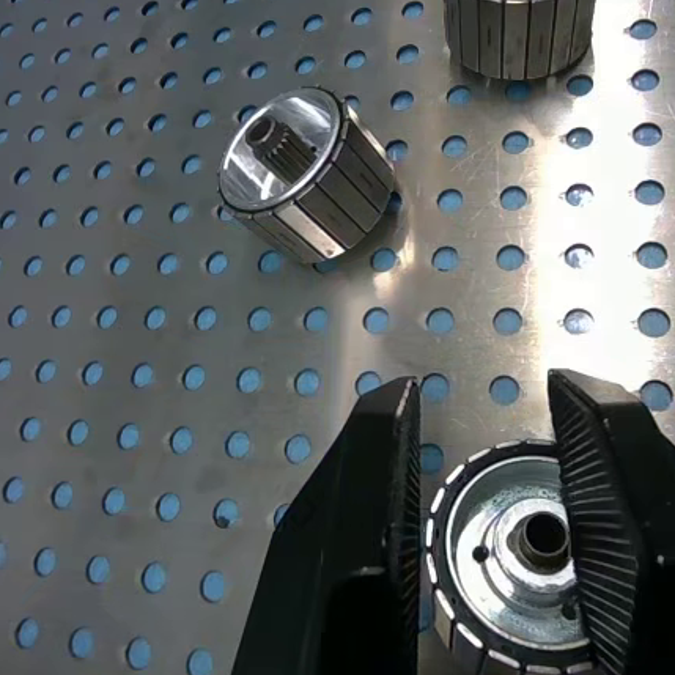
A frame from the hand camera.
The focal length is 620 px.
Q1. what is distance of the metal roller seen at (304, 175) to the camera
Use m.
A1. 0.134

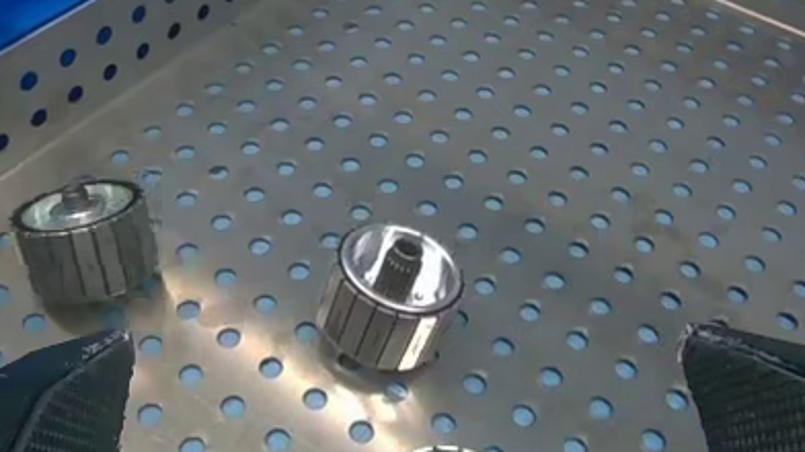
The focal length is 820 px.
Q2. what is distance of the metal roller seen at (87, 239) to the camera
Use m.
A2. 0.226

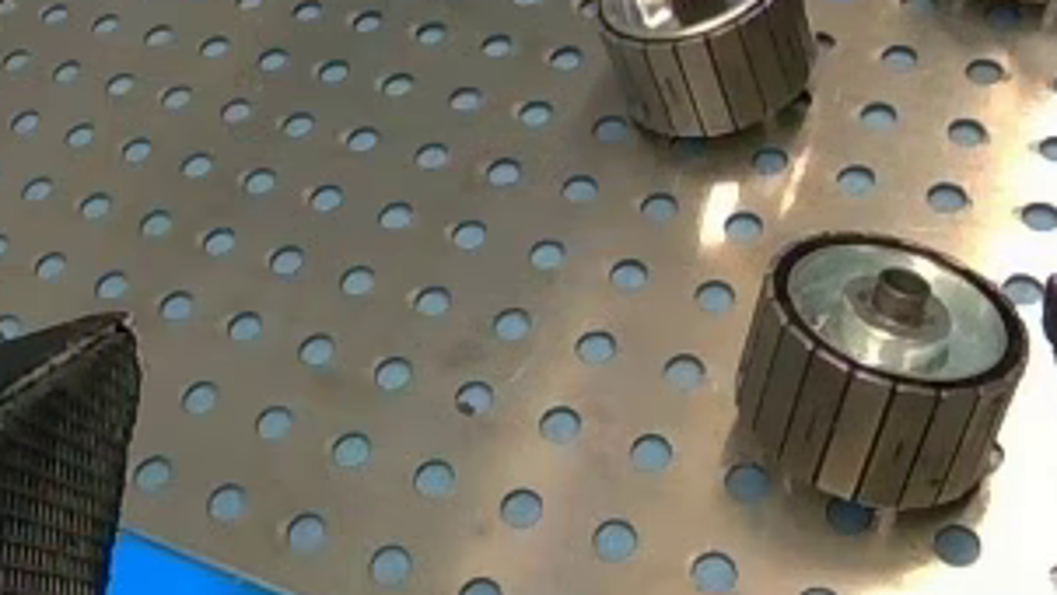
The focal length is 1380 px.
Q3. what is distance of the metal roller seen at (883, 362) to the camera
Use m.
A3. 0.188

